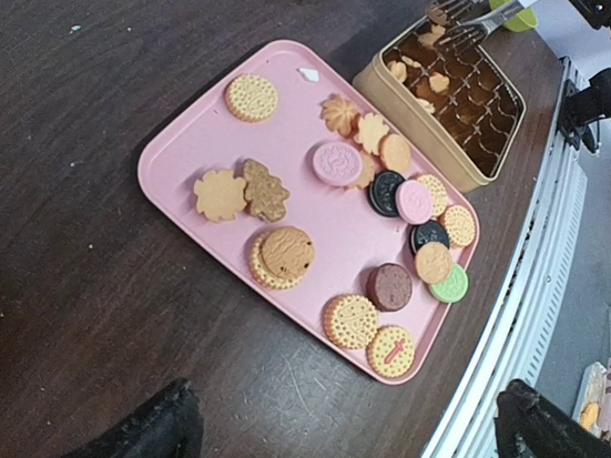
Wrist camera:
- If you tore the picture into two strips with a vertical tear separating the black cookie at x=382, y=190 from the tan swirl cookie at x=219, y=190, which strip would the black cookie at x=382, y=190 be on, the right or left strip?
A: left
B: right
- B
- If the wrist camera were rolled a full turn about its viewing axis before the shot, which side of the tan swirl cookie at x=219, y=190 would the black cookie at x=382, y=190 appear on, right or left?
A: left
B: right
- B
